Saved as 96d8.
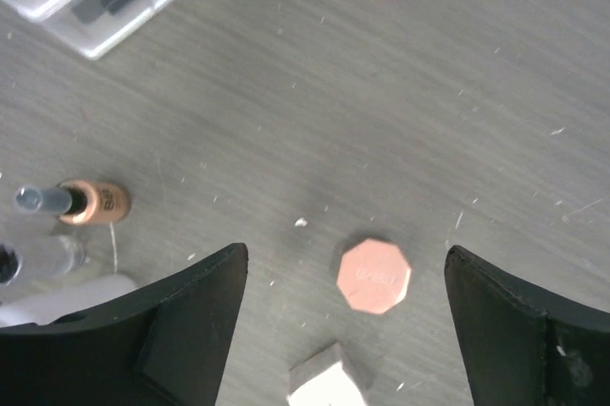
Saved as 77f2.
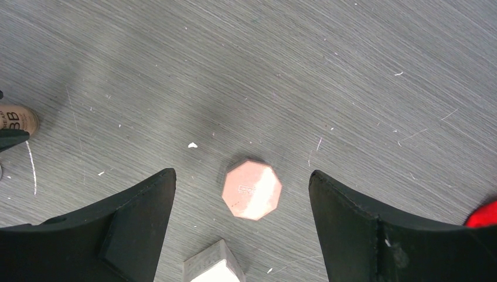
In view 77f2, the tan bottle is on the left.
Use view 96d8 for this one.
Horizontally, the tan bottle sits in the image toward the left.
